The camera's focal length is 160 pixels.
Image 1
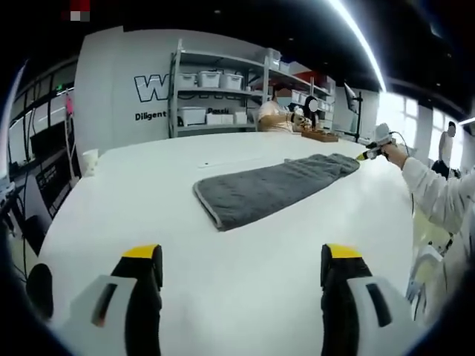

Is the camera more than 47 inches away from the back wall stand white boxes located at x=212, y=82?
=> Yep
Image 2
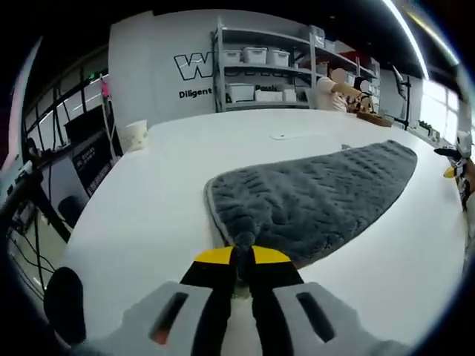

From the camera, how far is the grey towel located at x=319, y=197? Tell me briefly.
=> 7.2 inches, roughly.
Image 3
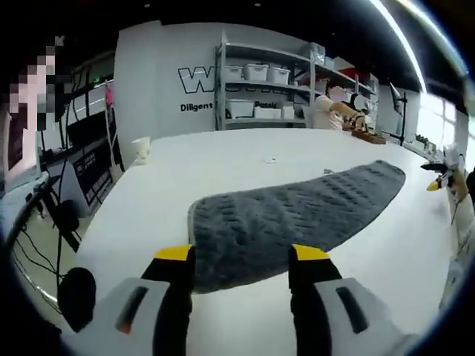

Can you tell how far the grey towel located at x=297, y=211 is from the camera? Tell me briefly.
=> 9.6 inches, roughly.
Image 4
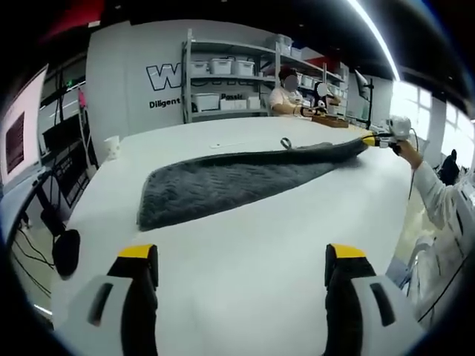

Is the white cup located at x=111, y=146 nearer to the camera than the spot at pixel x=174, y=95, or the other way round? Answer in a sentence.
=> The white cup located at x=111, y=146 is nearer the lens.
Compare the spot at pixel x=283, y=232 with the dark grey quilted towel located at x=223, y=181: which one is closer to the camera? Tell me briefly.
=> Looks like the spot at pixel x=283, y=232.
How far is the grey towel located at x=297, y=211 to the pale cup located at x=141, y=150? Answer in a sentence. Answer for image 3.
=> I get 19.5 inches.
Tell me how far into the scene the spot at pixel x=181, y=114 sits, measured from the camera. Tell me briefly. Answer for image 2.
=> Depth: 89.1 inches.
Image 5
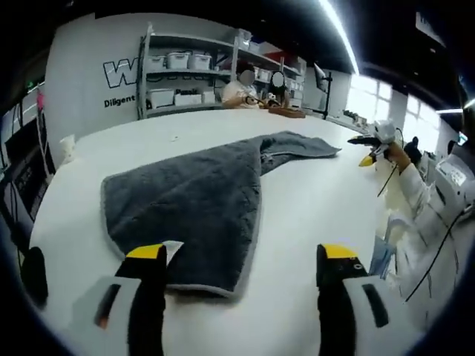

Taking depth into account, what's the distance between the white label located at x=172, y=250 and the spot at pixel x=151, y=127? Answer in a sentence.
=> They're about 27.7 inches apart.
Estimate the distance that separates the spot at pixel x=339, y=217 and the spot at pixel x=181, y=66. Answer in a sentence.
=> It comes to 93.7 inches.
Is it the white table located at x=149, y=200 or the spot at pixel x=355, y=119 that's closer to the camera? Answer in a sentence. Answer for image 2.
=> The white table located at x=149, y=200 sits closer.
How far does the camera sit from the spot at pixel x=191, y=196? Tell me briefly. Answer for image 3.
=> 12.0 inches or so.
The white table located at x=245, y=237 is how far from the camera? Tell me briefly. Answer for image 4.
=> About 8.3 inches from the camera.
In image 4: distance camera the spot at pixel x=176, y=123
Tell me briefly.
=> Estimated at 96.1 inches.
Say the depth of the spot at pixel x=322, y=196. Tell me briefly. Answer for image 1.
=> Estimated at 13.4 inches.
